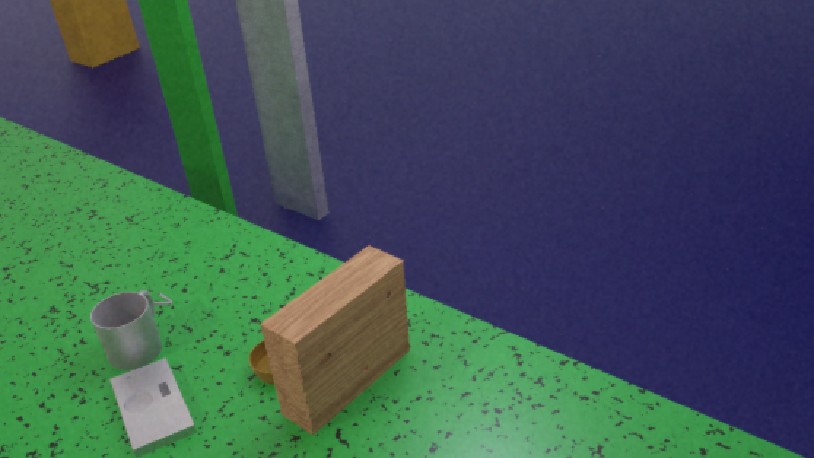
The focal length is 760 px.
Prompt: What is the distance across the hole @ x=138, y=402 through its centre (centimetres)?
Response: around 3.7 centimetres

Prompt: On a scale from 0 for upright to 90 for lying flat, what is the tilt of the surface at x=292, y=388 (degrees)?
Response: around 0 deg

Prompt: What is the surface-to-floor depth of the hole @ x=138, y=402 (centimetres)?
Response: around 0.6 centimetres

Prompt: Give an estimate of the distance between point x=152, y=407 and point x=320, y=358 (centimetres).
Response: around 24.1 centimetres

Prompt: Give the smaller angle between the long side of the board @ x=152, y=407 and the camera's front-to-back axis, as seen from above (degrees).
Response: around 27 deg

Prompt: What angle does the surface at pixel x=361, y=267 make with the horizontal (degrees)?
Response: around 0 deg

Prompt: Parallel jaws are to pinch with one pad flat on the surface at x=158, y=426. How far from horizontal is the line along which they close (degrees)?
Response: around 90 deg

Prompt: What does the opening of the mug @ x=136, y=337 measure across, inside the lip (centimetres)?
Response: around 7.3 centimetres

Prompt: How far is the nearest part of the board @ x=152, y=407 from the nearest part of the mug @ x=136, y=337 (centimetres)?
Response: around 1.7 centimetres

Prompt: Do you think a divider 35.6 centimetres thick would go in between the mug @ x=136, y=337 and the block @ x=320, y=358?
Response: no

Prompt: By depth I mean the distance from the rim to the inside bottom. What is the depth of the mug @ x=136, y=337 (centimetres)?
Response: around 7.2 centimetres

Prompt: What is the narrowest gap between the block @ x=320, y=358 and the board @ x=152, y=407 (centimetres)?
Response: around 10.4 centimetres

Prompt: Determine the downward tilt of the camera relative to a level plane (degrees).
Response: around 34 deg

